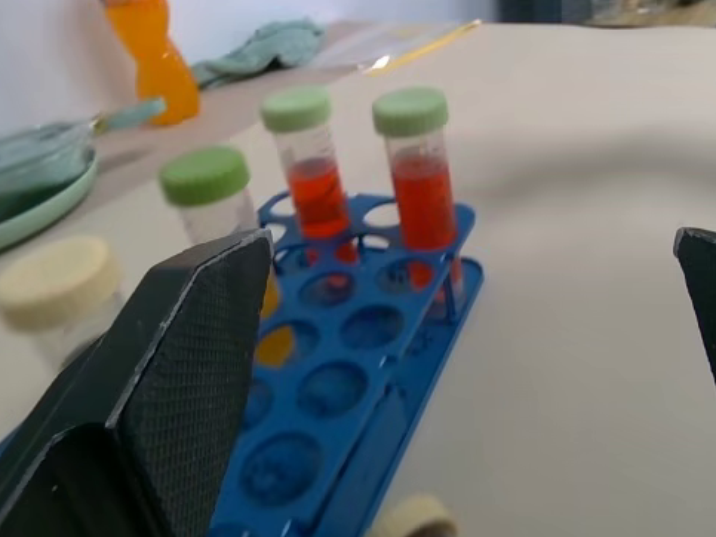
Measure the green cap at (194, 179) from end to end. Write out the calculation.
True span ≈ 3.1 cm
Endpoints: (164, 190), (245, 163)
Apparent span = √((245 − 164)² + (190 − 163)²) = 85 px
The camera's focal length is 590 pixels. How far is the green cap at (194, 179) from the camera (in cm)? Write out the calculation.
Depth = focal length × true span ÷ apparent span = 590 × 3.1 ÷ 85 = 21.5 cm
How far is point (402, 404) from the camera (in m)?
0.256
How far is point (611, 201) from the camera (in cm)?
38.4
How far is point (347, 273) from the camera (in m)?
0.277
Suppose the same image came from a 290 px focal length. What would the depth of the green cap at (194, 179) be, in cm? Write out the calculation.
Depth = focal length × true span ÷ apparent span = 290 × 3.1 ÷ 85 = 10.6 cm
